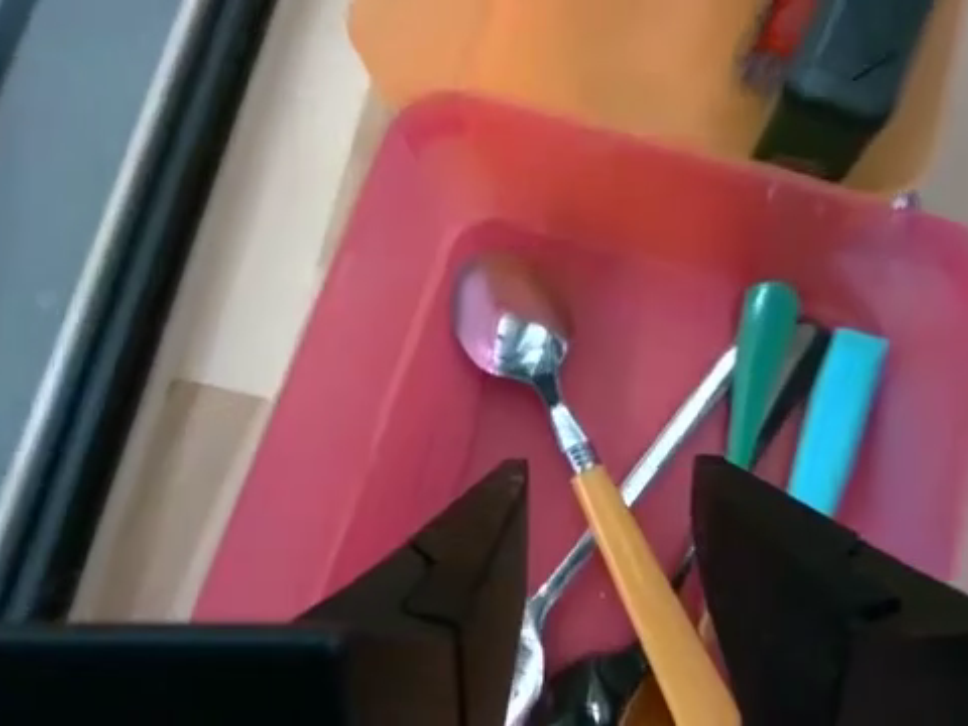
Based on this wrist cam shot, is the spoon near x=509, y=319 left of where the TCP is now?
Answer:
Yes
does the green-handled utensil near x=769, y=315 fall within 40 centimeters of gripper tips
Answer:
Yes
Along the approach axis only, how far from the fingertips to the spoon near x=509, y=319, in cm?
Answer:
13.6
